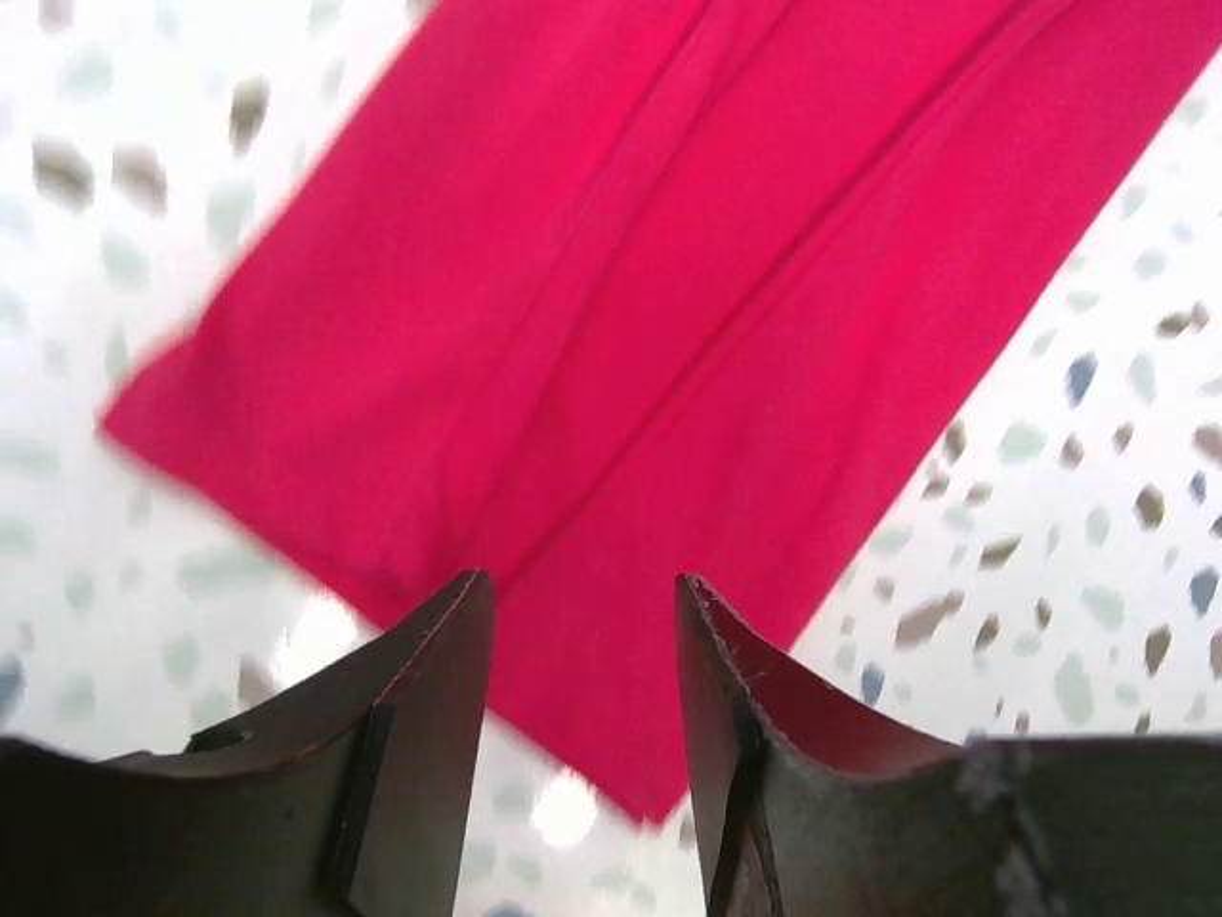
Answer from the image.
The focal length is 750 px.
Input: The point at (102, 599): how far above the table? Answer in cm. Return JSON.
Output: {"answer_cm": 0.0}
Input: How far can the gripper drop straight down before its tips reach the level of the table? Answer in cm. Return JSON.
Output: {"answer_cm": 11.3}
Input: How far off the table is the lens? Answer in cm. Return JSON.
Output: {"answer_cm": 26.0}
